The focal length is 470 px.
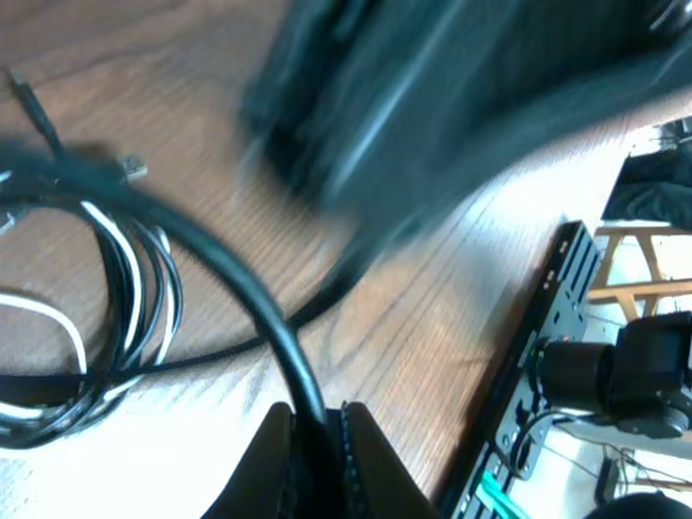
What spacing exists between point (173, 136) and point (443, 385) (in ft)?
0.97

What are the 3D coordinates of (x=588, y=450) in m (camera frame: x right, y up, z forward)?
(1.120, -0.885, 2.220)

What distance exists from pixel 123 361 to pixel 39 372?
0.128 feet

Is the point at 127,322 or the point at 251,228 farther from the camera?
the point at 251,228

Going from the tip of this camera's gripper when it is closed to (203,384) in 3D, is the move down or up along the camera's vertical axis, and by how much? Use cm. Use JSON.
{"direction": "down", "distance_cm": 4.1}

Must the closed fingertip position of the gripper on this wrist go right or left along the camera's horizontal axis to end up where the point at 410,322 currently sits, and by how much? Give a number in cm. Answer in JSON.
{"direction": "right", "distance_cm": 5.9}

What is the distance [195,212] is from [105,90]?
0.277ft

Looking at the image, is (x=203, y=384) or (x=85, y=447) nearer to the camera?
(x=85, y=447)

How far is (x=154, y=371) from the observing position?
0.26 m

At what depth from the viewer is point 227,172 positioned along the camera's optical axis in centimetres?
30.0

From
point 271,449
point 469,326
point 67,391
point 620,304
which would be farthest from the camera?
point 620,304

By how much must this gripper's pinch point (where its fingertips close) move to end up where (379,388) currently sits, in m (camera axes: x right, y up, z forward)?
(0.032, -0.066, 0.269)

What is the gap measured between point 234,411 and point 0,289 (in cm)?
14.4

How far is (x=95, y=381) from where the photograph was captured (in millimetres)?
235

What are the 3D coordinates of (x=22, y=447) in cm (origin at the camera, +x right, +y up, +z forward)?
(-14.9, -8.6, 20.4)

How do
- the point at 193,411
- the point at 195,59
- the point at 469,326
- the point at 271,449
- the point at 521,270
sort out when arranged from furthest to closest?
the point at 521,270 > the point at 469,326 > the point at 195,59 > the point at 193,411 > the point at 271,449

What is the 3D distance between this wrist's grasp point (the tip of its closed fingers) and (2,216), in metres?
0.19

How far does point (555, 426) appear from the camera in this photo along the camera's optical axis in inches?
17.93

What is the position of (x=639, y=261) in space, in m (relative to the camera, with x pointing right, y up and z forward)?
(1.313, -0.010, 2.170)

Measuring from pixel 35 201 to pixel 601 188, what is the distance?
678 mm

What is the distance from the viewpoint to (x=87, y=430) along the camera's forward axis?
0.759 ft

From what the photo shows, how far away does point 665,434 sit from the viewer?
14.50 inches

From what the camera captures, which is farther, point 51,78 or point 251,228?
point 251,228

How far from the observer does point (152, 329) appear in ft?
0.83

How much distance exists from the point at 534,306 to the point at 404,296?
0.619 feet

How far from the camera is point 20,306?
0.22m

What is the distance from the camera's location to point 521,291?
505 millimetres
